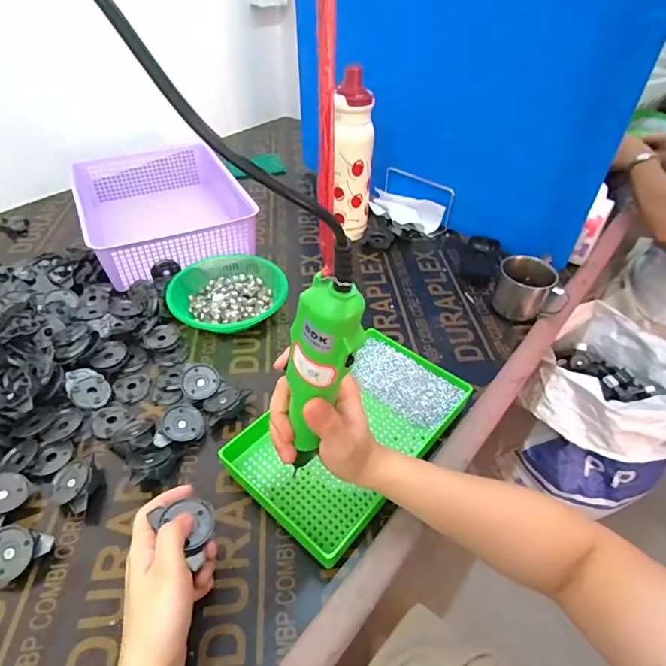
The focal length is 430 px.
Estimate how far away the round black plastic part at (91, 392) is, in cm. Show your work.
Endpoints: (65, 389), (112, 389)
Physical size ≈ 5.4 cm
Apparent size = 112 − 65 = 47 px
Distance from the camera = focal length × physical size ÷ apparent size = 430 × 5.4 ÷ 47 = 49.4 cm
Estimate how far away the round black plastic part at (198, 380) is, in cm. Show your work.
Endpoints: (181, 382), (221, 382)
Physical size ≈ 4.7 cm
Apparent size = 221 − 181 = 40 px
Distance from the camera = focal length × physical size ÷ apparent size = 430 × 4.7 ÷ 40 = 50.5 cm
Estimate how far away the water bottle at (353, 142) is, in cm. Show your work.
Endpoints: (354, 65), (353, 241)
Physical size ≈ 28.3 cm
Apparent size = √((354 − 353)² + (241 − 65)²) = 176 px
Distance from the camera = focal length × physical size ÷ apparent size = 430 × 28.3 ÷ 176 = 69.1 cm
